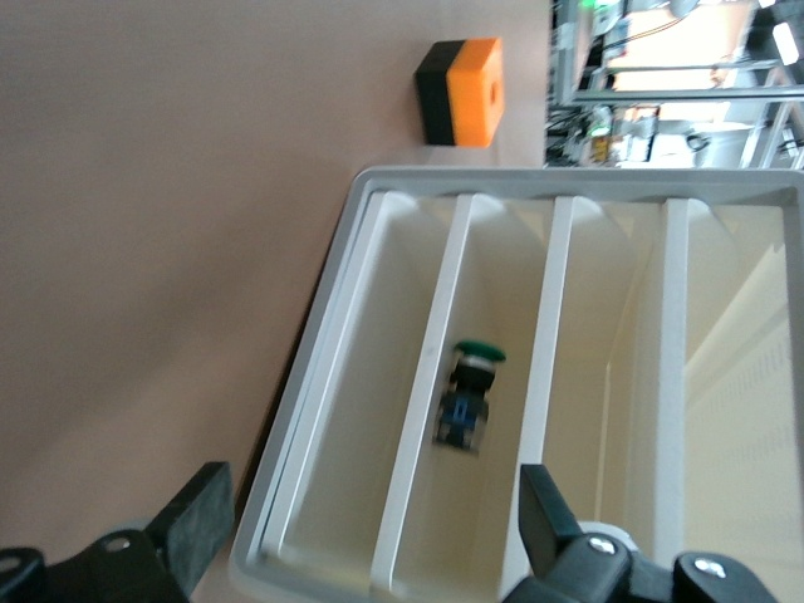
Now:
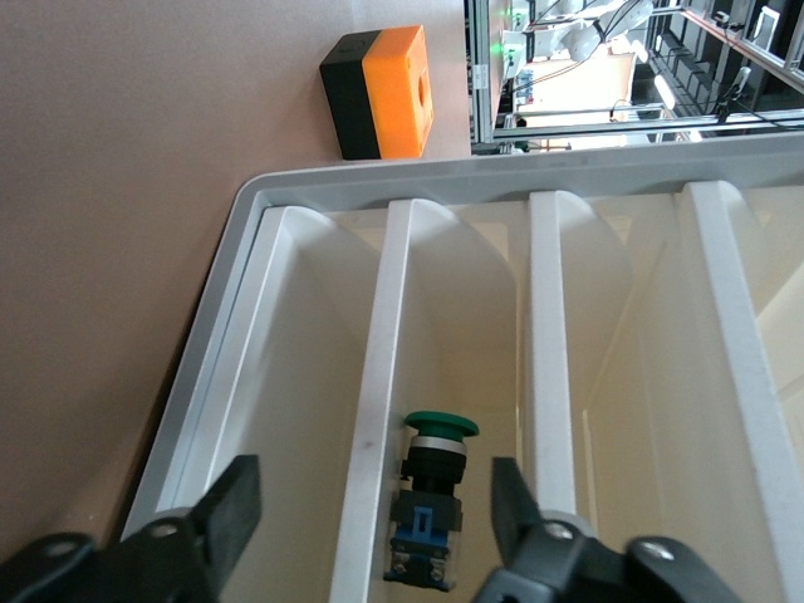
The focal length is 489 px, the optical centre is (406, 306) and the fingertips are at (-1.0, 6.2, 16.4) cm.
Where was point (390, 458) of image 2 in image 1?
[442, 370]
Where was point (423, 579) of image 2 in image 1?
[458, 443]
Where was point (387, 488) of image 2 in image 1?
[439, 388]
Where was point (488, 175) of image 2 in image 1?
[528, 181]
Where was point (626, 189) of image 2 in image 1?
[627, 198]
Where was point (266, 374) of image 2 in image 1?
[366, 313]
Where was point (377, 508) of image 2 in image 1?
[430, 400]
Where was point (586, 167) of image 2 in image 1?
[597, 181]
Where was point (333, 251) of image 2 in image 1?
[416, 225]
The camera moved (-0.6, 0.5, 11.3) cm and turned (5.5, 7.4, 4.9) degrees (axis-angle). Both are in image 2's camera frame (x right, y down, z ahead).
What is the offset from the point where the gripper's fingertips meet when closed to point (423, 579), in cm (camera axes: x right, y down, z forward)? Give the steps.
Match in image 1: (458, 443)
Lens distortion: small
Corrected for the turn = (458, 443) rotated by (-5.5, -7.4, -4.9) degrees = (409, 492)
Parallax in y = 492 - 579 = -87 px
Pixels from centre = 492 - 306 = 186 px
Depth = (focal length * move down - pixels from centre * move ahead) / parallax = (489 * 0.5 - 186 * 11.3) / (-87) = (244.5 - 2101.8) / (-87) = -1857.3 / (-87) = 21.3 cm
Right of the camera: about 0.8 cm
Down from the camera: about 12.0 cm
From the fingertips = (right, down, depth) - fingertips = (0.8, 12.0, 21.3) - (-1.0, 6.2, 16.4) = (1.8, 5.8, 4.9) cm
Between the fingers? no
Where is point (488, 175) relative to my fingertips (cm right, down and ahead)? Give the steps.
Match in image 1: (528, 181)
Lens distortion: small
Corrected for the turn = (528, 181) rotated by (-5.5, -7.4, -4.9) degrees = (452, 225)
Parallax in y = 225 - 175 = 50 px
Pixels from centre = 225 - 306 = -81 px
Depth = (focal length * move down - pixels from centre * move ahead) / parallax = (489 * 0.5 - (-81) * 11.3) / 50 = (244.5 - (-915.3)) / 50 = 1159.8 / 50 = 23.2 cm
Right of the camera = (x - centre x) * depth / focal length = (488 - 406) * 23.2 / 489 = 3.9 cm
Down from the camera = (y - centre y) * depth / focal length = (175 - 306) * 23.2 / 489 = -6.2 cm
From the fingertips = (right, down, depth) - fingertips = (3.9, -6.2, 23.2) - (-1.0, 6.2, 16.4) = (4.9, -12.4, 6.8) cm
Between the fingers? no
